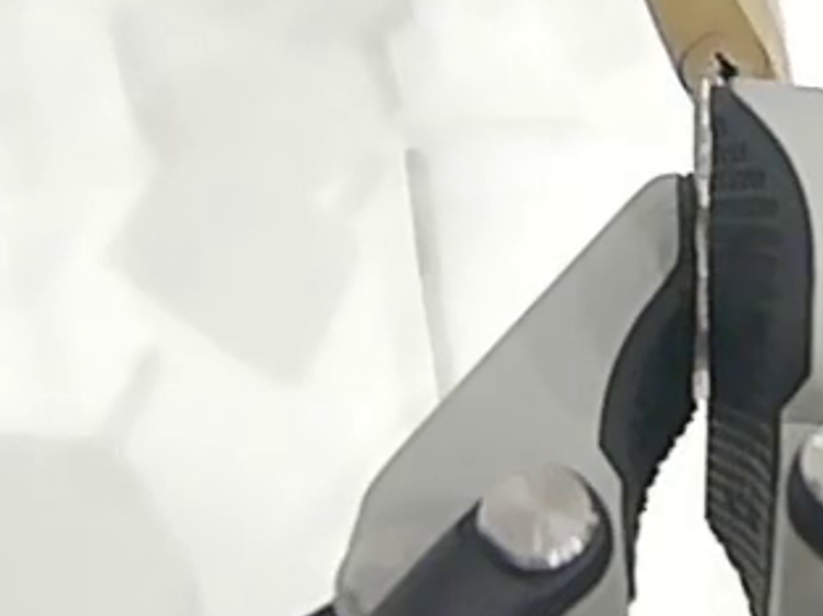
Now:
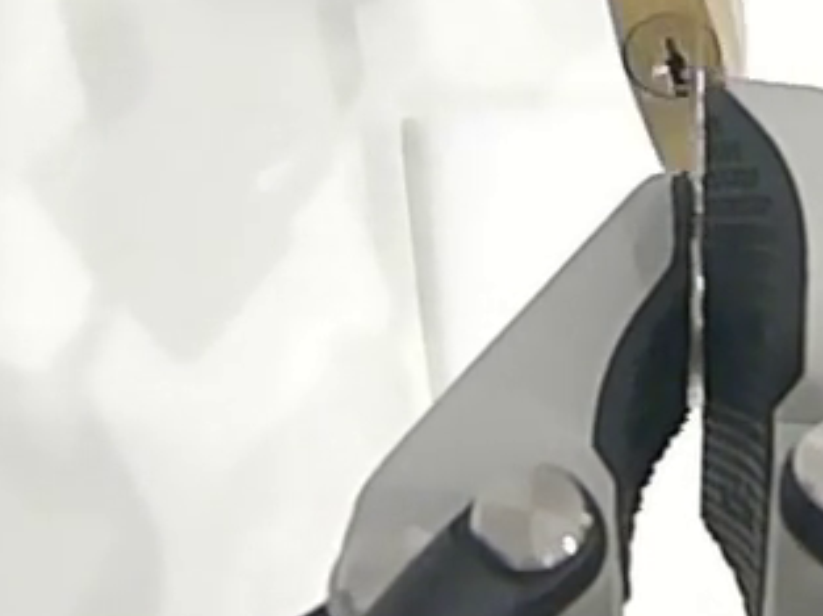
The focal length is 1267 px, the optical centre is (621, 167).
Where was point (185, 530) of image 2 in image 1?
[215, 554]
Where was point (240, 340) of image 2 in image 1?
[248, 364]
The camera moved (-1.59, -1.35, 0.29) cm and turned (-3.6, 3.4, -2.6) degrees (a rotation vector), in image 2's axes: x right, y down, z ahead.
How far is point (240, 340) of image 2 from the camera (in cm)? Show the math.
Same point in image 1: (248, 364)
Lens distortion: small
Corrected for the turn = (248, 364) rotated by (3.6, -3.4, 2.6) degrees = (161, 267)
Parallax in x = 161 - 240 = -79 px
Pixels from centre = 161 - 621 = -460 px
Depth = (focal length · move right - pixels from centre · move ahead) / parallax = (1267 · (-1.59) - (-460) · 0.29) / (-79) = (-2014.53 - (-133.4)) / (-79) = -1881.13 / (-79) = 23.8 cm
